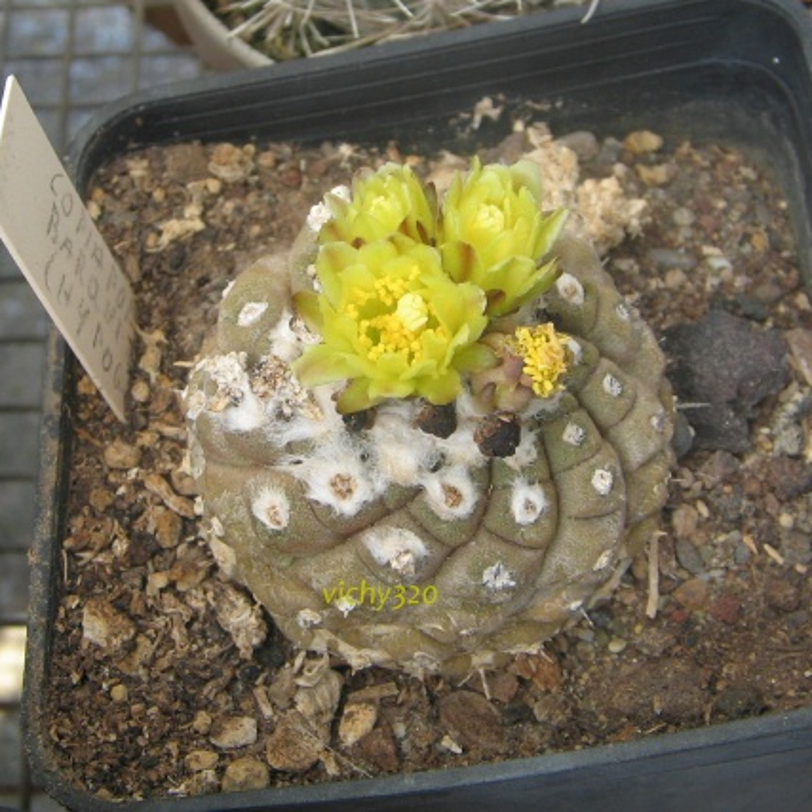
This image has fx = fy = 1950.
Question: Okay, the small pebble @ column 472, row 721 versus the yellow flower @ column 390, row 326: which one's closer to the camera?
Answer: the yellow flower

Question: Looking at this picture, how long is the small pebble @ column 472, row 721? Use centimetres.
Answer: 1.0 centimetres

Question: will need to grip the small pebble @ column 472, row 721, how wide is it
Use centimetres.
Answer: 0.6 centimetres

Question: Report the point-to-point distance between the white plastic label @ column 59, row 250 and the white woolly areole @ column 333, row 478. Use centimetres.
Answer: 4.9 centimetres

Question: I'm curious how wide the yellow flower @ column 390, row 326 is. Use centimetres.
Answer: 2.1 centimetres

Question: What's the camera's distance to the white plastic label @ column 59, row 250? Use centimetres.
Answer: 24.4 centimetres

